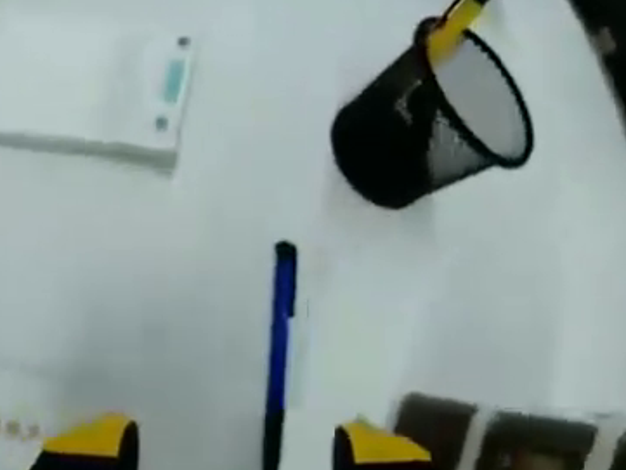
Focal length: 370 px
the spot at (295, 21)/the spot at (108, 132) farther from lens: the spot at (295, 21)
the spot at (215, 458)/the spot at (281, 16) farther from lens: the spot at (281, 16)
the spot at (170, 370)/the spot at (422, 403) farther from lens: the spot at (422, 403)
real distance the spot at (313, 467) to the spot at (108, 132): 8.5 inches
the spot at (313, 467) camera depth: 7.2 inches
the spot at (215, 458) → the spot at (170, 370) length: 2.1 inches
3D dist the spot at (281, 16) to the spot at (295, 21): 0.4 inches
